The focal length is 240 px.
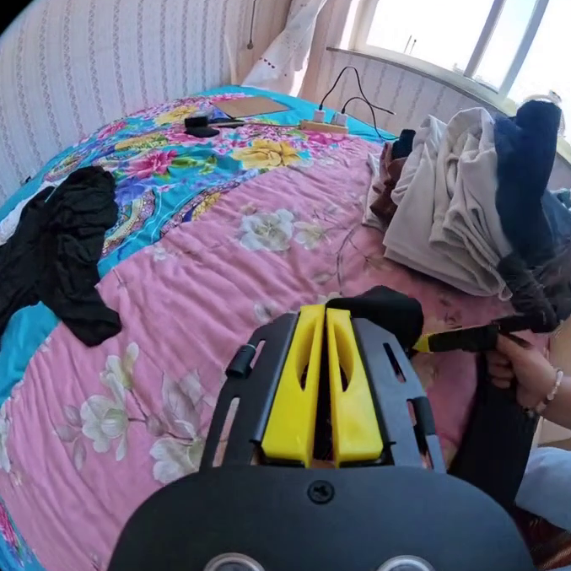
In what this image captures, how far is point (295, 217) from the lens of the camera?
52.2 centimetres

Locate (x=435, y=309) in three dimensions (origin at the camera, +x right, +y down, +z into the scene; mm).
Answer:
(297, 45, 407)

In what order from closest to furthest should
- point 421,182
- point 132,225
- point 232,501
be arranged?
point 232,501, point 421,182, point 132,225

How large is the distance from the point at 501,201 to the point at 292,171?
1.799 ft

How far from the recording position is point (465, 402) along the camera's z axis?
0.300 m

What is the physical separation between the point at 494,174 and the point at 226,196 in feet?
1.851

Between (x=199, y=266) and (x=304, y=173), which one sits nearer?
(x=199, y=266)

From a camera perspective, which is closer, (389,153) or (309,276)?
(309,276)

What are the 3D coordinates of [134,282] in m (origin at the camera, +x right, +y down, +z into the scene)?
(-0.292, -0.011, 0.416)

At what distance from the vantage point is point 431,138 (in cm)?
39.8

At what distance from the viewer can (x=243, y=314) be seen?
389 millimetres

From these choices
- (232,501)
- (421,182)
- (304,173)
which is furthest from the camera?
(304,173)

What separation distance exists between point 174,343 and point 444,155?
0.603 meters

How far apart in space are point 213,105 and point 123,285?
113.3 cm

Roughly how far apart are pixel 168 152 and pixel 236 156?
0.268 metres

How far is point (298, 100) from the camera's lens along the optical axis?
1.140m

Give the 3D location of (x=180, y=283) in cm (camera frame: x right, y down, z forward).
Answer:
(-18.9, -0.5, 41.3)

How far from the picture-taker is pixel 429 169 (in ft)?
1.237

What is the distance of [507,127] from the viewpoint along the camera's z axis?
0.691ft

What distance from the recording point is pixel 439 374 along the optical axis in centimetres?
33.2

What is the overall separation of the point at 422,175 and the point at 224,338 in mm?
465

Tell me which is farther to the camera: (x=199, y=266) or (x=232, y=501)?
(x=199, y=266)

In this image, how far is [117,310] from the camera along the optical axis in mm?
382
